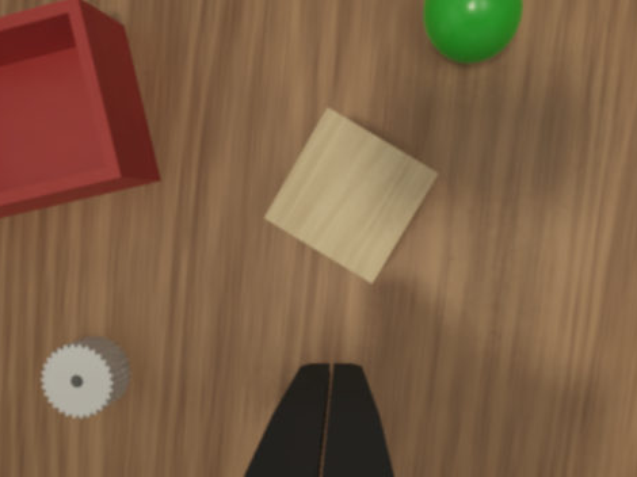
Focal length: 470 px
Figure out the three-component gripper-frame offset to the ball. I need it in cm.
right 5.0cm, up 6.8cm and forward 12.0cm
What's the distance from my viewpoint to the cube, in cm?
18.5cm
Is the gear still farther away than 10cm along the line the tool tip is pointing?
nope
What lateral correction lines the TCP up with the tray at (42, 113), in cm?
left 16.0cm
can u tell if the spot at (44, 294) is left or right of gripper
left
